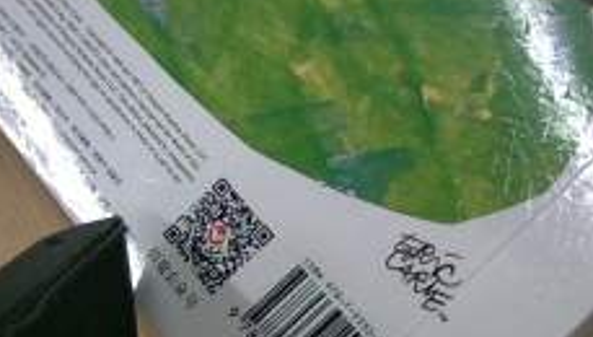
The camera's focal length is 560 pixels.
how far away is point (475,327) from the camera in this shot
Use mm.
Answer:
80
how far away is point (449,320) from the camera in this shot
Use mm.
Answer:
81
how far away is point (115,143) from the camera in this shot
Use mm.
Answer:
102
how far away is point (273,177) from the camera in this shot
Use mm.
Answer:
86
